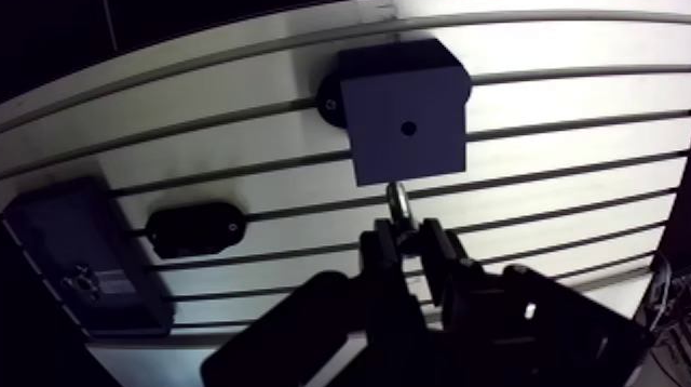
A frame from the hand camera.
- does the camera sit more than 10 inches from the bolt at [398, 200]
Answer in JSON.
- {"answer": false}
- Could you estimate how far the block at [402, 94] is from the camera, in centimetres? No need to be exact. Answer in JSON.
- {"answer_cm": 24}
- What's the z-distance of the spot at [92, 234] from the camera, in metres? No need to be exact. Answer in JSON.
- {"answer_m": 0.38}
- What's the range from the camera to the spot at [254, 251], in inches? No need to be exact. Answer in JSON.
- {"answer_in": 16}
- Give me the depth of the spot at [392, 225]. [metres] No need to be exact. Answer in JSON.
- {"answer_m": 0.17}
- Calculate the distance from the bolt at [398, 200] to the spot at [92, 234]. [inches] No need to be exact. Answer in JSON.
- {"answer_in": 14}
